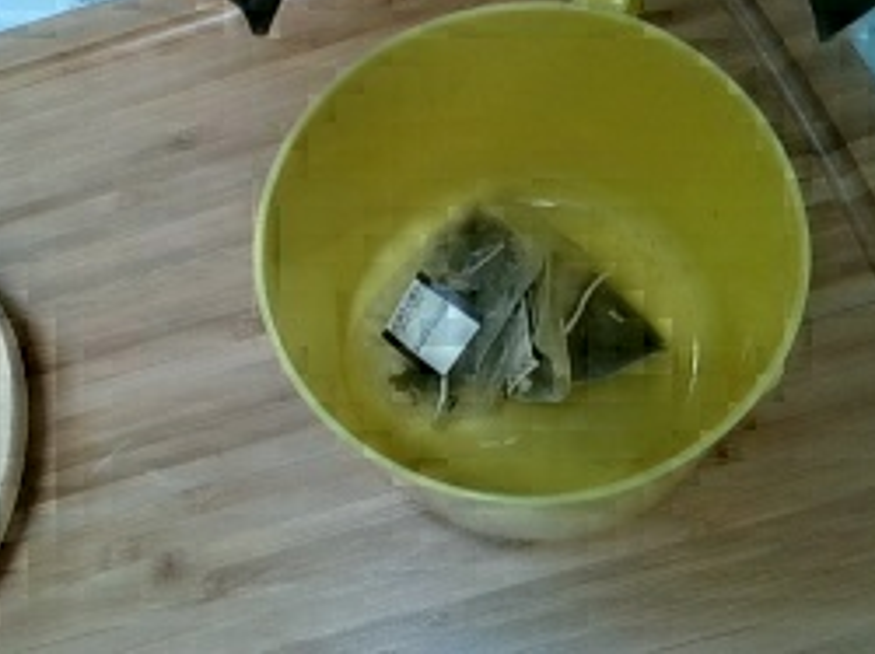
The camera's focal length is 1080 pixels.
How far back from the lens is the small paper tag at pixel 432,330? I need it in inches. Roughly 10 inches
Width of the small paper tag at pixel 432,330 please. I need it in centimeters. Roughly 2 centimeters
